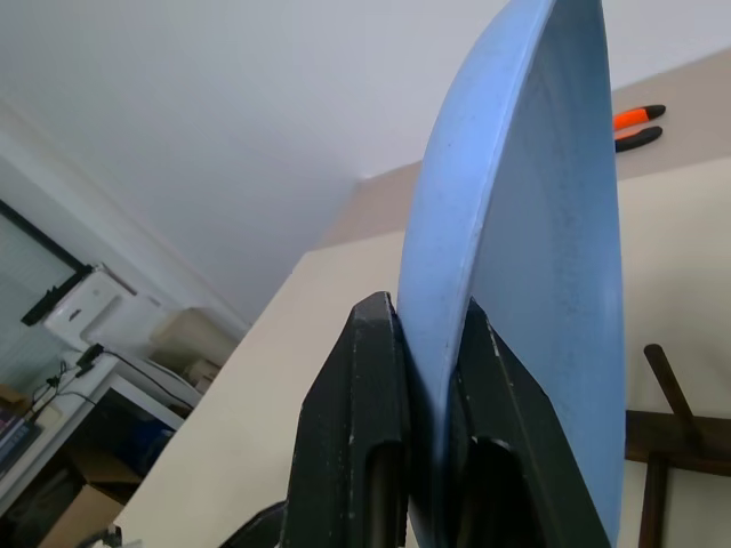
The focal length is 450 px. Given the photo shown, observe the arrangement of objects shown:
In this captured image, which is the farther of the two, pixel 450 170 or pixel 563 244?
pixel 563 244

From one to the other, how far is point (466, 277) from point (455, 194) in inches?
0.53

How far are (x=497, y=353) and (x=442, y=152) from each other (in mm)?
34

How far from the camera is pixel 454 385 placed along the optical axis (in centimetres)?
6.5

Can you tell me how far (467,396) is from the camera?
2.42 inches

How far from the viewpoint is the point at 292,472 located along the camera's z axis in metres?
0.058

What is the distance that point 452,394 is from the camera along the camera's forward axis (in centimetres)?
6.4

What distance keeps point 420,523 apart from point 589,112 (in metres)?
0.171

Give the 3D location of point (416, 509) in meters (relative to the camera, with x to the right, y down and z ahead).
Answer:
(0.008, 0.035, 0.067)

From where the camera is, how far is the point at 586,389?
7.53 inches

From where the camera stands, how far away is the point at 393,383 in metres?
0.063

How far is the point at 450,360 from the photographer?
0.065 metres

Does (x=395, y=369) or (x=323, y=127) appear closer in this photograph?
(x=395, y=369)

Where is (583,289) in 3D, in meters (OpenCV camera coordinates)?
(0.100, 0.007, 0.202)

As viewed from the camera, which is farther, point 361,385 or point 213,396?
point 213,396

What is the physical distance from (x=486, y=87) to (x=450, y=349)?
0.144ft

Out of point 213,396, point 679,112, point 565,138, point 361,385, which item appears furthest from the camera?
point 213,396

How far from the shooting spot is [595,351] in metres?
0.200

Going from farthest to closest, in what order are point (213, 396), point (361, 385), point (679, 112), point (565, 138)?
point (213, 396)
point (679, 112)
point (565, 138)
point (361, 385)

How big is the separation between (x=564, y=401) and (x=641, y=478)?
11.5cm

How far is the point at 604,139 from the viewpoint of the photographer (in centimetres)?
18.7

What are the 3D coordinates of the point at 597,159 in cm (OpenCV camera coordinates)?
(10.1, -4.9, 19.1)
